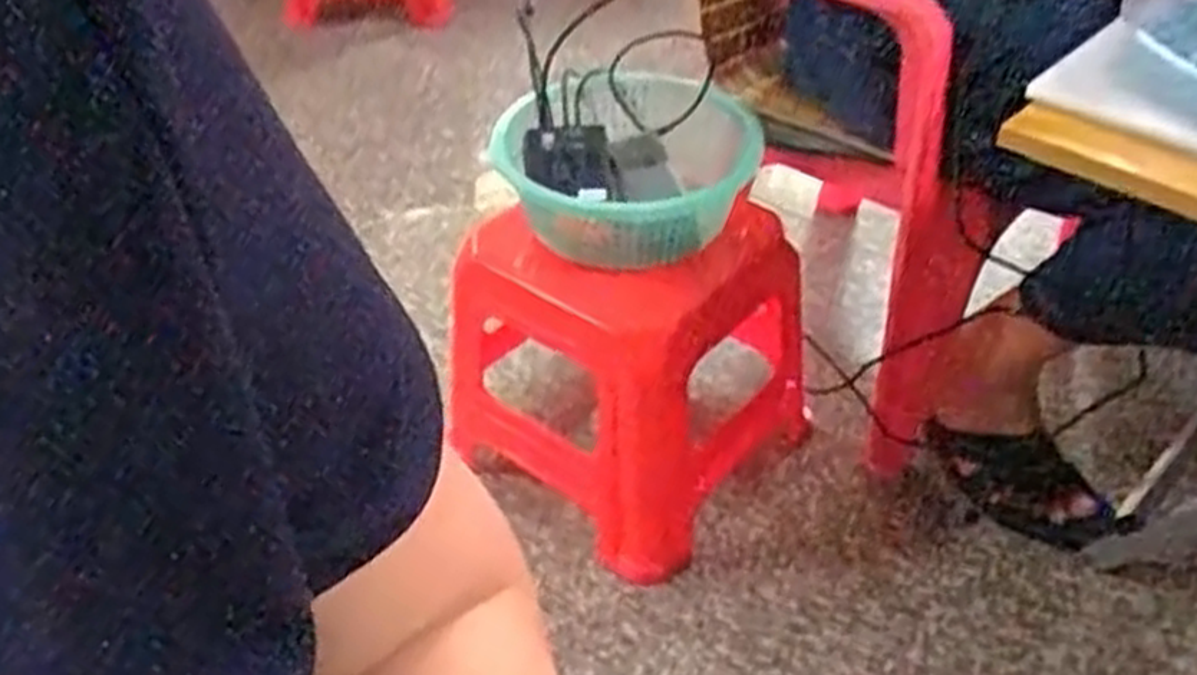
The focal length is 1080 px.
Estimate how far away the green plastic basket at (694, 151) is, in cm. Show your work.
Opposite edges: (486, 152), (764, 152)
Actual size ≈ 26.8 cm
Apparent size = 764 - 486 = 278 px
Depth = focal length × actual size / apparent size = 1080 × 26.8 / 278 = 104.1 cm
